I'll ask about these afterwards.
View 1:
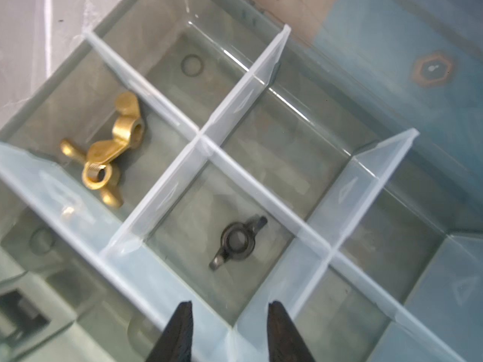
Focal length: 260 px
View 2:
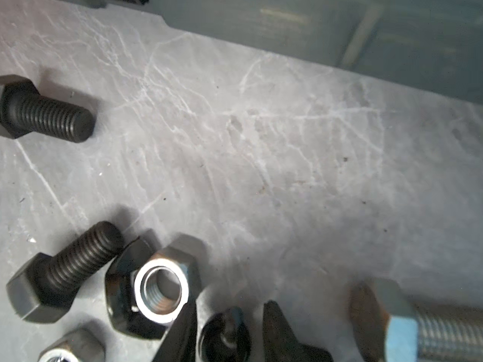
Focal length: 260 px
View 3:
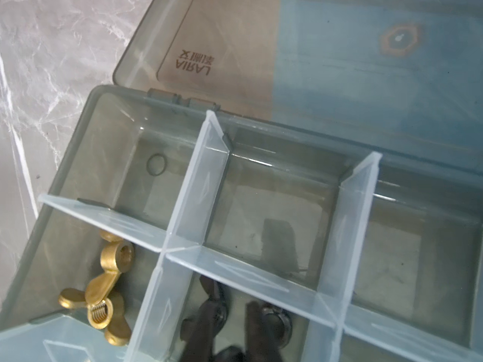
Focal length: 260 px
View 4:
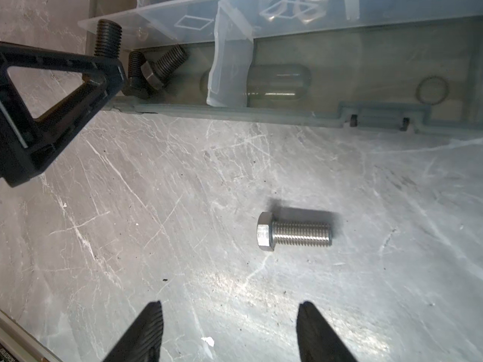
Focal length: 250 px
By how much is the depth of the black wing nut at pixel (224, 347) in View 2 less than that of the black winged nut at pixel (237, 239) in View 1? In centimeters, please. 6.3 centimetres
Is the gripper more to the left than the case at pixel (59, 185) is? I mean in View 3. No
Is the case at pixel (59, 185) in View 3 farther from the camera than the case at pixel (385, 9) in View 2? Yes
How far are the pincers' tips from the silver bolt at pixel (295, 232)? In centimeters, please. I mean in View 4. Approx. 9.3 centimetres
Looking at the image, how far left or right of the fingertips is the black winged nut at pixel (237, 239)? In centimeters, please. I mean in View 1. 0.6 centimetres to the right
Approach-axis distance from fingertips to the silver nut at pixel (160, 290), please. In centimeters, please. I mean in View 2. Approx. 1.6 centimetres
